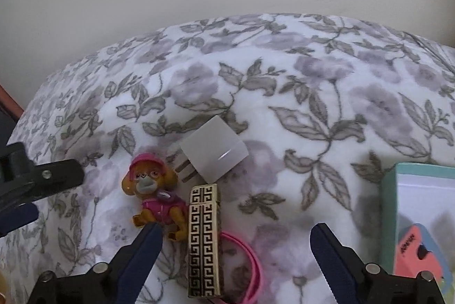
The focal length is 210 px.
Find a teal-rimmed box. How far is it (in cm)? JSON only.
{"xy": [390, 198], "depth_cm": 11.9}
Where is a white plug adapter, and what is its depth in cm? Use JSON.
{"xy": [213, 153], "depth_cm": 16.2}
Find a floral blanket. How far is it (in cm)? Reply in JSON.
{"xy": [300, 115], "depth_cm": 18.9}
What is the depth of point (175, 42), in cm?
30.4
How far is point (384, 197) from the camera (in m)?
0.132
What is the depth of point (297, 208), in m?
0.154
